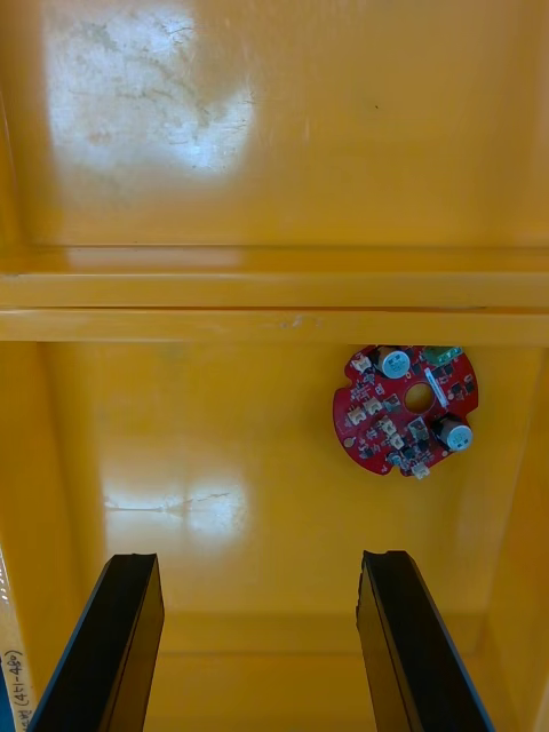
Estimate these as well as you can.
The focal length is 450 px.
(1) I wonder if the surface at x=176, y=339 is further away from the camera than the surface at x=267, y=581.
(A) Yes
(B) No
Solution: (B) No
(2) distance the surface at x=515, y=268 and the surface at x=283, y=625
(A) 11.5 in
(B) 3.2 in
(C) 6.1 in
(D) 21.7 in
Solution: (A) 11.5 in
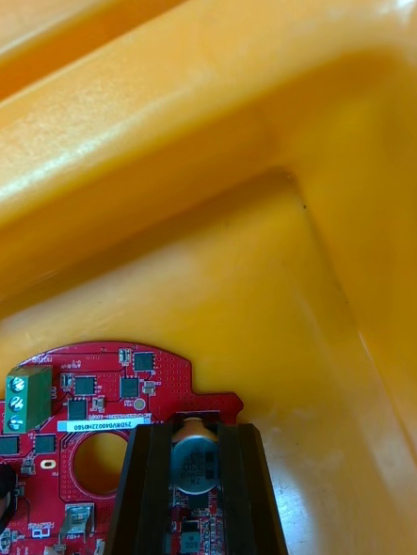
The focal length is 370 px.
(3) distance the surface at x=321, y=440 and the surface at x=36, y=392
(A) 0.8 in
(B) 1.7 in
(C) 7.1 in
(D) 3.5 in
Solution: (D) 3.5 in
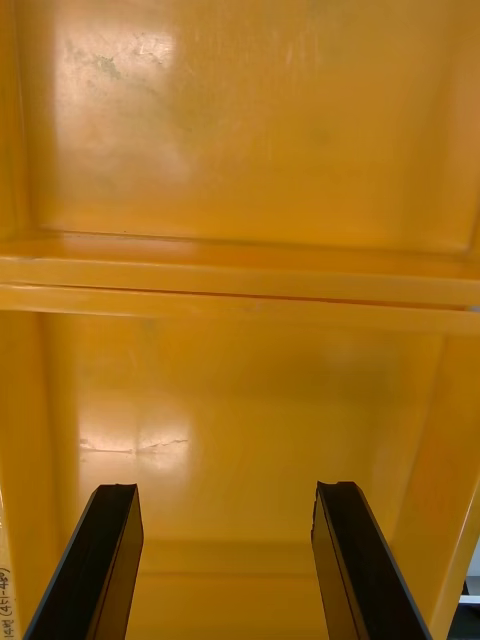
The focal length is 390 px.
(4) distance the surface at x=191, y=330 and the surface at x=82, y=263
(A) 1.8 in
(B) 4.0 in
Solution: (B) 4.0 in
